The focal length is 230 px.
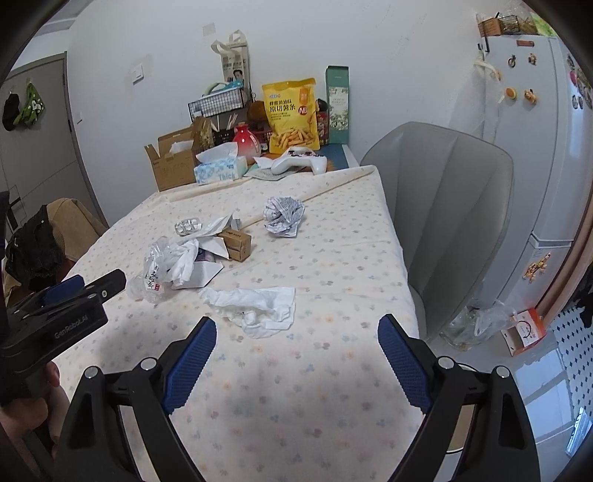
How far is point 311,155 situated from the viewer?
569 millimetres

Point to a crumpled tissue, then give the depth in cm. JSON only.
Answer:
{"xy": [256, 304], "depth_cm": 21.5}

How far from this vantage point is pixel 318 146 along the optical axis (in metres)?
0.799

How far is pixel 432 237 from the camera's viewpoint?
21.08 inches

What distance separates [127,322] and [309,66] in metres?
1.073

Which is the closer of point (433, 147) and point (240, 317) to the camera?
point (240, 317)

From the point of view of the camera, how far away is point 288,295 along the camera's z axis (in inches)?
10.29

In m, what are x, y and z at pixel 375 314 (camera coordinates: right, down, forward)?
(0.087, 0.066, 0.232)

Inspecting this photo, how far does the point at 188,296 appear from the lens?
0.909 ft

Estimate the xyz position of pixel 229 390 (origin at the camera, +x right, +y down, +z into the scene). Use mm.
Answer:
(-63, 126, 179)

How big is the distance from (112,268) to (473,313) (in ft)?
4.146

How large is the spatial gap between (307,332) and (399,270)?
150 mm

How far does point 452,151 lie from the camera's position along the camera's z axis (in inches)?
17.78

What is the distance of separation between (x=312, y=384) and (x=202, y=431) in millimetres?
113

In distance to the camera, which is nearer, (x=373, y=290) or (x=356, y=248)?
(x=373, y=290)

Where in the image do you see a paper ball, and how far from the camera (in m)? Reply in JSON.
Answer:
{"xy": [284, 217], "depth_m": 0.356}

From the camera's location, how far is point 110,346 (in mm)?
210

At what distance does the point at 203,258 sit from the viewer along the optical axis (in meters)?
0.312

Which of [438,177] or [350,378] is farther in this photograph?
[438,177]
